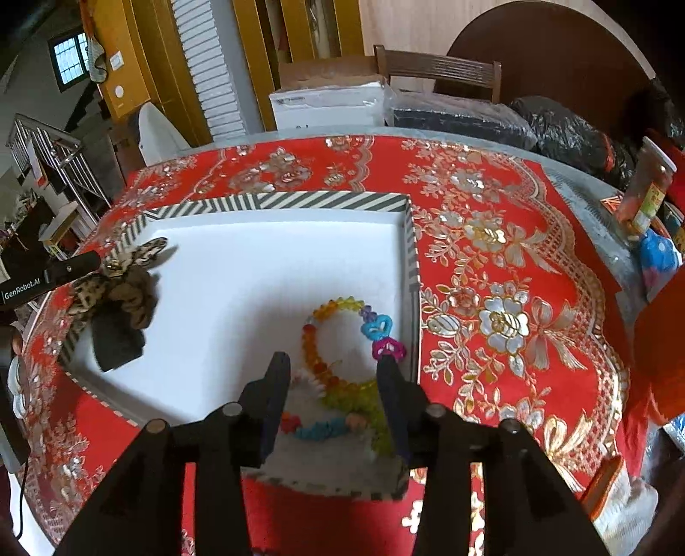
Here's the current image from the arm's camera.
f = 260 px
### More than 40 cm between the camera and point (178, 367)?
Nope

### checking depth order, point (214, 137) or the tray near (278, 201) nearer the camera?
The tray near (278, 201)

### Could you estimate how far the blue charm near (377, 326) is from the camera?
17.8 cm

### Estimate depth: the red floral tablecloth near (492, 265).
20.5 cm

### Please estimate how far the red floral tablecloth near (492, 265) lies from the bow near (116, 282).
35.0 cm

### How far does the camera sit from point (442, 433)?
6.4 cm

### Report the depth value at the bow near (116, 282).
18.6 cm

